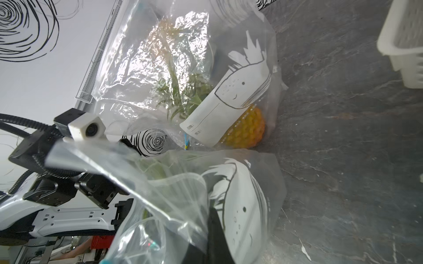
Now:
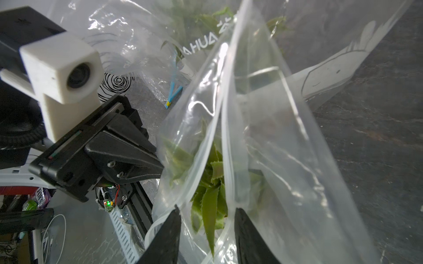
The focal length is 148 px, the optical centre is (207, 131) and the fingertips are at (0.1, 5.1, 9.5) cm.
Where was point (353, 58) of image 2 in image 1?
[246, 71]
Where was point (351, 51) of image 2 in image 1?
[237, 69]
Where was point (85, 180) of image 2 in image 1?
[103, 191]
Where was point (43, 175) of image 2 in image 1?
[81, 188]
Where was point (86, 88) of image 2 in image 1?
[96, 135]
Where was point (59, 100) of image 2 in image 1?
[83, 142]
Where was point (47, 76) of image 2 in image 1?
[77, 132]
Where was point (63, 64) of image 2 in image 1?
[83, 125]
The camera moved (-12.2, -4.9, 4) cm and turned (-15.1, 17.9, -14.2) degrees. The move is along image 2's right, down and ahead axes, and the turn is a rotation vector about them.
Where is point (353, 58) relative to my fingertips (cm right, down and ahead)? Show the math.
In image 1: (246, 71)
Lens distortion: small
Without the rotation = (246, 71) rotated by (15.1, -17.9, 14.2) degrees = (221, 31)
Disparity in x = 221 - 353 = -132 px
Pixels from centre = 221 - 207 = 14 px
Depth = (focal length * move right - pixels from centre * move ahead) / disparity = (148 * (-12.2) - 14 * 4) / (-132) = (-1805.6 - 56) / (-132) = -1861.6 / (-132) = 14.1 cm
Right of the camera ~ 14.1 cm
Down from the camera ~ -6.6 cm
Offset = (right, down, depth) - fingertips = (14.1, -6.6, 14.1) - (0.1, 5.1, 9.5) = (14.0, -11.7, 4.6) cm
Is that point where the fingertips would close? no
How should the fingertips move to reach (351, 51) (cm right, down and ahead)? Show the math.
In image 1: (237, 69)
Lens distortion: small
Without the rotation = (237, 69) rotated by (15.1, -17.9, 14.2) degrees = (213, 25)
Disparity in x = 213 - 351 = -138 px
Pixels from centre = 213 - 207 = 6 px
Depth = (focal length * move right - pixels from centre * move ahead) / disparity = (148 * (-12.2) - 6 * 4) / (-138) = (-1805.6 - 24) / (-138) = -1829.6 / (-138) = 13.3 cm
Right of the camera ~ 13.1 cm
Down from the camera ~ -6.8 cm
Offset = (right, down, depth) - fingertips = (13.1, -6.8, 13.3) - (0.1, 5.1, 9.5) = (13.0, -11.9, 3.8) cm
Is that point where the fingertips would close? no
